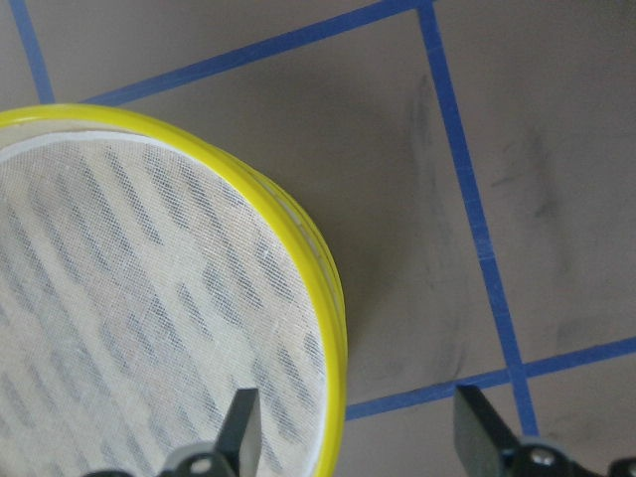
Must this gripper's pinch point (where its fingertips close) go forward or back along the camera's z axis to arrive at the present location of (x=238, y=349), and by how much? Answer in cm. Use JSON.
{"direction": "forward", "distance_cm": 4.8}

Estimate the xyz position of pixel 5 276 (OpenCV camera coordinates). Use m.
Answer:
(-0.148, 0.019, 0.212)

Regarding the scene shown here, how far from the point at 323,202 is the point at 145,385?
14.3cm

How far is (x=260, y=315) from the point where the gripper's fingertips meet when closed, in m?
0.064

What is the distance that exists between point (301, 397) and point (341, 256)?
0.342 feet

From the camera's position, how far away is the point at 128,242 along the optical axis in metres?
0.206

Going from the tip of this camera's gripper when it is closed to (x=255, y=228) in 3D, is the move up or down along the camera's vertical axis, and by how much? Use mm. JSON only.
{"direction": "up", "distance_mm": 63}

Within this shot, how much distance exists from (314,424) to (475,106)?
0.653 feet

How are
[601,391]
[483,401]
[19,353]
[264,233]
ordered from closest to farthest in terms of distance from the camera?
1. [483,401]
2. [264,233]
3. [19,353]
4. [601,391]

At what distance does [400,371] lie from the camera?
29.4 centimetres

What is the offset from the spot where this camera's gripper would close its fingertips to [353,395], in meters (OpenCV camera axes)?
(0.008, 0.044, 0.139)

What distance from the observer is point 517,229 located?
10.99 inches

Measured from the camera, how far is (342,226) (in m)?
0.287

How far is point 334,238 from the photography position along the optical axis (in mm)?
289

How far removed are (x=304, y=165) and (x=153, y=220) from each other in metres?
0.110

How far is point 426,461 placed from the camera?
11.81 inches

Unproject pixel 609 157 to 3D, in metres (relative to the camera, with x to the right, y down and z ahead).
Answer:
(0.169, -0.046, 0.271)

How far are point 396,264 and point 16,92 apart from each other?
0.266 metres

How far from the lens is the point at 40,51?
0.289 m

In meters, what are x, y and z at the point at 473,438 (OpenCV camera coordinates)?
(0.043, 0.059, 0.132)

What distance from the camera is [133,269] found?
0.682 feet

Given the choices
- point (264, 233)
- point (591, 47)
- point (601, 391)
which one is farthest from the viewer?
point (601, 391)

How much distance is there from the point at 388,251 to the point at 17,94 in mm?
257

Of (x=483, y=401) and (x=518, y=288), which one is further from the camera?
(x=518, y=288)

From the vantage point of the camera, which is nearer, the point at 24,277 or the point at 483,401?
the point at 483,401

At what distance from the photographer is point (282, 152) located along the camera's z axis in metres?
0.285

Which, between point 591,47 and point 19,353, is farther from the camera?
point 591,47
